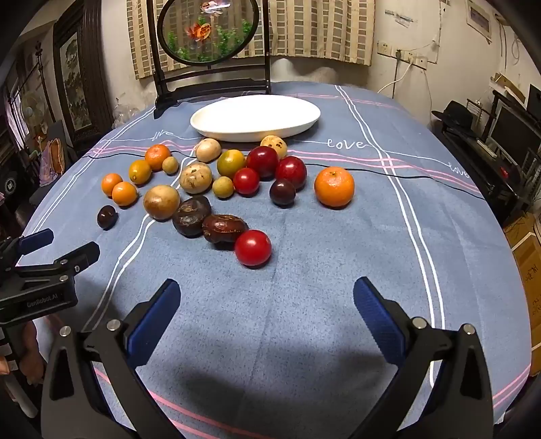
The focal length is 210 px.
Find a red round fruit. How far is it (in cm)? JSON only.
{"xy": [252, 246], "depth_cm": 16.9}
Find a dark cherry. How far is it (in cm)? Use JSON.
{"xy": [108, 217], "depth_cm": 21.2}
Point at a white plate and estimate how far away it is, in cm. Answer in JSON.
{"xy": [249, 118], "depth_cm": 40.9}
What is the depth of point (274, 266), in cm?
17.9
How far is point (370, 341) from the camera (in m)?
0.125
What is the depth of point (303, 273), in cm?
17.2
